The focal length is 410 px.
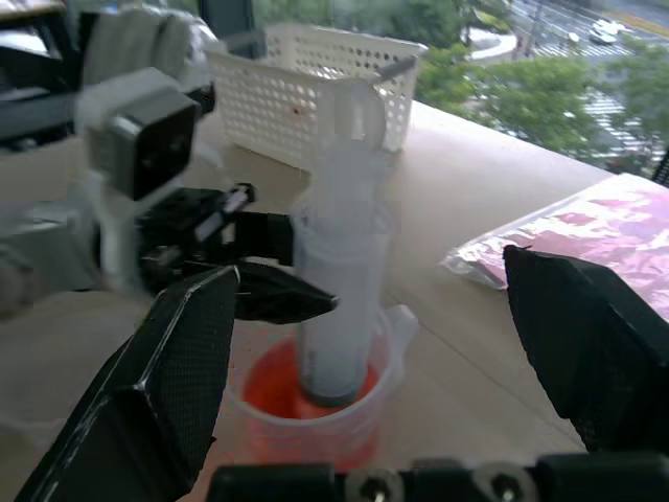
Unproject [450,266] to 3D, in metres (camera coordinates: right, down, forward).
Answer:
(0.111, 0.012, 0.384)

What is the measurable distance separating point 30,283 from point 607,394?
10.76 inches

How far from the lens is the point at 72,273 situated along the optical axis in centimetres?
23.4

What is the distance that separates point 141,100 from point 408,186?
0.365 meters

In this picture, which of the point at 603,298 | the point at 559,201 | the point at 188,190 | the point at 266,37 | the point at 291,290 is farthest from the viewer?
the point at 266,37

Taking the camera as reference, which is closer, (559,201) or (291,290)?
(291,290)

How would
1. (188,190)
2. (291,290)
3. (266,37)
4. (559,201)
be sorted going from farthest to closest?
1. (266,37)
2. (559,201)
3. (188,190)
4. (291,290)

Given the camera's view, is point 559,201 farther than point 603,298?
Yes

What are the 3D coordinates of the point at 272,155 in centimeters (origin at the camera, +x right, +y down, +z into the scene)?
(-8.0, -13.3, 55.2)

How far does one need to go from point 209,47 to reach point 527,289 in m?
0.549

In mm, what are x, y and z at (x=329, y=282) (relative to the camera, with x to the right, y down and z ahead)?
(-1, 13, 182)

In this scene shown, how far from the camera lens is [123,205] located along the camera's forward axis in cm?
19.1

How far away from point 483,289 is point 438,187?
0.557 feet

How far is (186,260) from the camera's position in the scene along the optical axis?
0.198m

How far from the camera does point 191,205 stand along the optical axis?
208mm

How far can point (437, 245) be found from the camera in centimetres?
41.0

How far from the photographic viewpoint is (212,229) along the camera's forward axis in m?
0.211

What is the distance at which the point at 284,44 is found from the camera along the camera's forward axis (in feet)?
1.992

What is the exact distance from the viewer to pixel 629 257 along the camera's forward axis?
37.5 centimetres

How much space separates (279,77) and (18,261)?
0.340m

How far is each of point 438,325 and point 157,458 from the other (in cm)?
29.4

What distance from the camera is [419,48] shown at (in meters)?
0.491

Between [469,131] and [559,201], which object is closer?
[559,201]
